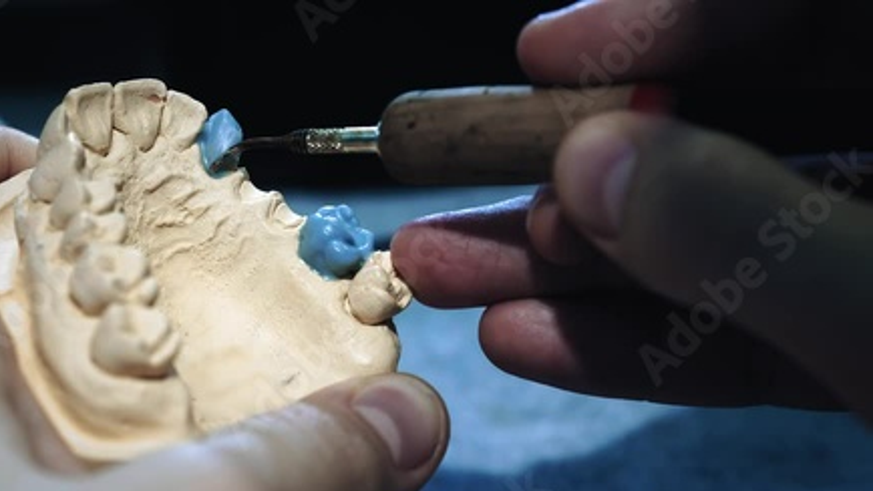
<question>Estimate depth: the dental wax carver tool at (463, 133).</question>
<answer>24.6 centimeters.</answer>
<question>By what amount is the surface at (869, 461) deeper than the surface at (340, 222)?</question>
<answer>5.7 centimeters.</answer>
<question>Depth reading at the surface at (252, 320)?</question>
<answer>27.8 centimeters.</answer>
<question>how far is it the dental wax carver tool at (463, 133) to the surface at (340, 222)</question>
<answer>3.8 centimeters.</answer>
